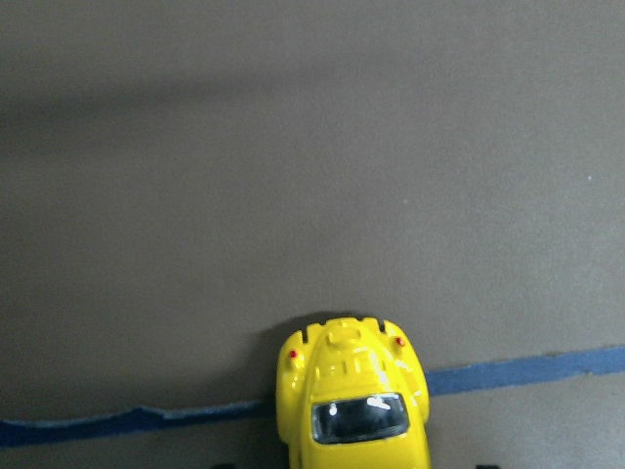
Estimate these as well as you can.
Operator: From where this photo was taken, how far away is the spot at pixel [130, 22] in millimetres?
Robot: 142 mm
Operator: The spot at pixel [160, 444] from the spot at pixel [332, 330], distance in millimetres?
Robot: 73 mm
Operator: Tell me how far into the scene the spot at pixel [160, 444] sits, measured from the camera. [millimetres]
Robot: 153 mm
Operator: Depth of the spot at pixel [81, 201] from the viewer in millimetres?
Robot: 145 mm
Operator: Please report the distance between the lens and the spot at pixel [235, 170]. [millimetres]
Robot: 147 mm
